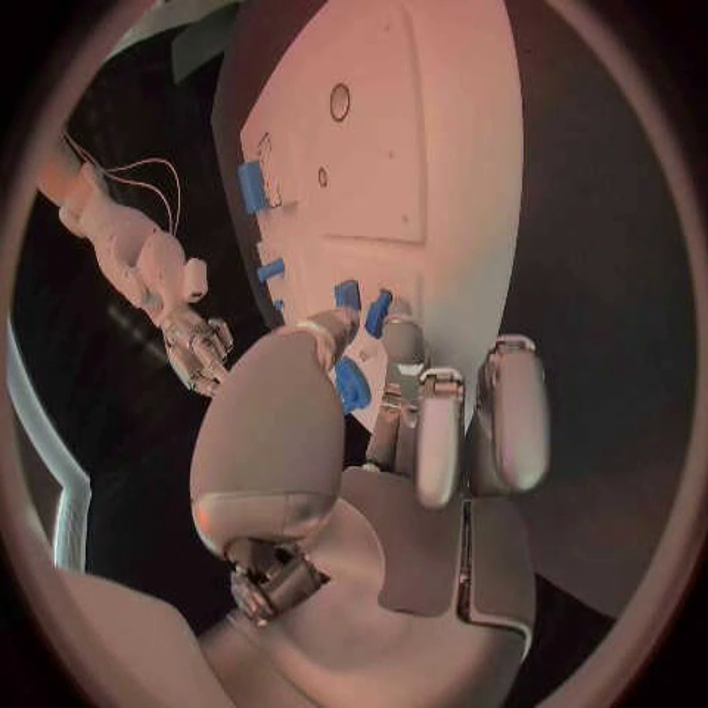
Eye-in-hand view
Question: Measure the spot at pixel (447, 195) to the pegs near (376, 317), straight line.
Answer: About 7.7 cm

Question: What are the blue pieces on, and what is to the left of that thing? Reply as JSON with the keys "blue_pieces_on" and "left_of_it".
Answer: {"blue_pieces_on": "pale board", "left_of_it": "another robot arm and hand"}

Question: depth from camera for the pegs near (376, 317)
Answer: About 13.6 cm

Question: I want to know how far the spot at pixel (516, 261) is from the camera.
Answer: About 7.3 cm

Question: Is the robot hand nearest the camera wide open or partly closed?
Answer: It is partly closed, with its thumb and a finger brought close together.

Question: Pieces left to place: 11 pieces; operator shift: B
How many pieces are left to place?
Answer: There are 11 pieces left to place.

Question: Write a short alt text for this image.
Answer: A wrist-camera view of a grey robot hand reaching toward a pale board with blue pieces on it, with a second robot hand off to the left.

